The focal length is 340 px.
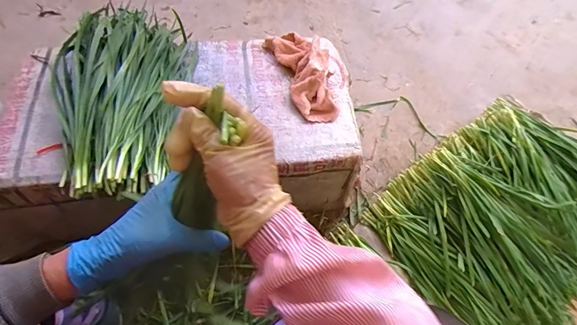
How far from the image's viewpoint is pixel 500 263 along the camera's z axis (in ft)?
2.43

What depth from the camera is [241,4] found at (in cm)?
122.5

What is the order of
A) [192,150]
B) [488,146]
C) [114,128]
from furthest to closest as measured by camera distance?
1. [488,146]
2. [114,128]
3. [192,150]

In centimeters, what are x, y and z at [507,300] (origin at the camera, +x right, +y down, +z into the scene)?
(46.7, 29.4, 73.1)

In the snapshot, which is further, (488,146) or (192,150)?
(488,146)

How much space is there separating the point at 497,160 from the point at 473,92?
0.33m

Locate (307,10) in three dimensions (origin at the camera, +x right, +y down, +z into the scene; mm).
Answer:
(68, -549, 1240)

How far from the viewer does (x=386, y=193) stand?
85.1cm

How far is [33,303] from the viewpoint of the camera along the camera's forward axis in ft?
0.97

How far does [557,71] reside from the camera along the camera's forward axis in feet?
3.85

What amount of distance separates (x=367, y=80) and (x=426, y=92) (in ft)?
0.61

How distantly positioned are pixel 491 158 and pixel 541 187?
0.13 metres

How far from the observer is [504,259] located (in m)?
0.74

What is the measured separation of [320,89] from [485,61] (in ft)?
2.63

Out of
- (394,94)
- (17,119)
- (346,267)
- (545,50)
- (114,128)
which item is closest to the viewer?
(346,267)

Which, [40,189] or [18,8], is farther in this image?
[18,8]

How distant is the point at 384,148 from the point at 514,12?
0.86 m

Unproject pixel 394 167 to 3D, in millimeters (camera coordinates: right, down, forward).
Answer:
(288, 12, 937)

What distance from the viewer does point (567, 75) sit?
1165 millimetres

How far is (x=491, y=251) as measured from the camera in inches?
29.48

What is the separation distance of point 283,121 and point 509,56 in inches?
38.63

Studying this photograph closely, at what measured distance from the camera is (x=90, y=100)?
0.57 metres
